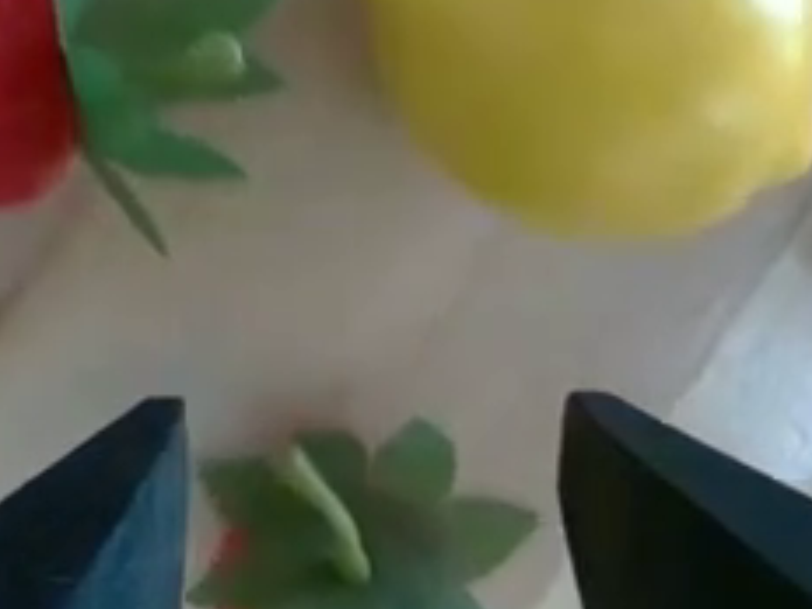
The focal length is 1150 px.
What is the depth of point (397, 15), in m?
0.113
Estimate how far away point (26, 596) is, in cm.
6.9
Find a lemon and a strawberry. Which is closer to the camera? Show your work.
Lemon: at (596, 19), depth ≈ 10.8 cm
Strawberry: at (355, 551), depth ≈ 12.9 cm
Depths: 10.8 < 12.9
Answer: lemon
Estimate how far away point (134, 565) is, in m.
0.084
